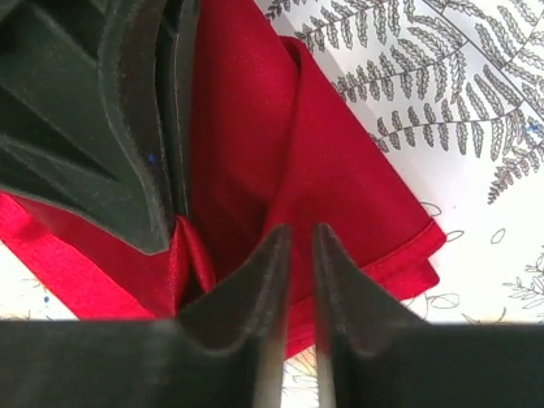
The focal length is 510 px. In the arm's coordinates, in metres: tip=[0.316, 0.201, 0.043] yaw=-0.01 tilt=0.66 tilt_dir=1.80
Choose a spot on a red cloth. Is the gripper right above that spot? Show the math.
Red cloth: pixel (283, 154)
Where the gripper would land: (312, 212)
Error right in the image ≈ -0.010 m
Error up in the image ≈ 0.020 m
Image right, in the arm's axes = (cos(yaw), sin(yaw)) = (cos(-0.01), sin(-0.01)) = (1.000, -0.010)
Image up, in the arm's axes = (-sin(yaw), cos(yaw)) = (0.010, 1.000)
Move = error right × image right + error up × image up = -0.010 × (1.000, -0.010) + 0.020 × (0.010, 1.000) = (-0.010, 0.020) m
New position = tip + move = (0.316, 0.201) + (-0.010, 0.020) = (0.306, 0.221) m
Length of the move = √((-0.010)² + 0.020²) = 0.022 m
Lined up (within 0.02 m)? 0.022 ≥ 0.02, so no
